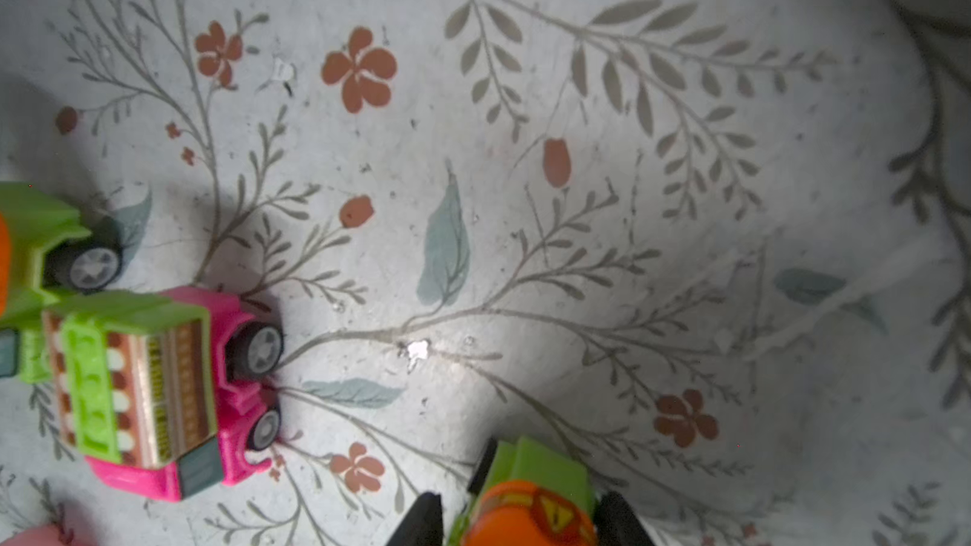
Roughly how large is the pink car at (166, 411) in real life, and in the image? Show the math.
True span ≈ 4.4 cm
Edge pixels: (161, 293), (171, 501)
Span in pixels = √((171 − 161)² + (501 − 293)²) = 208 px
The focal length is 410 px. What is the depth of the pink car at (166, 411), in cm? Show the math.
Depth = focal length × true span ÷ span in pixels = 410 × 4.4 ÷ 208 = 8.7 cm
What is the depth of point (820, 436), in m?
0.091
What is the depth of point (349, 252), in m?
0.101
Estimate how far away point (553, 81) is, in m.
0.085
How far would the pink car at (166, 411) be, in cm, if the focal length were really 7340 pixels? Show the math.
Depth = focal length × true span ÷ span in pixels = 7340 × 4.4 ÷ 208 = 155.3 cm
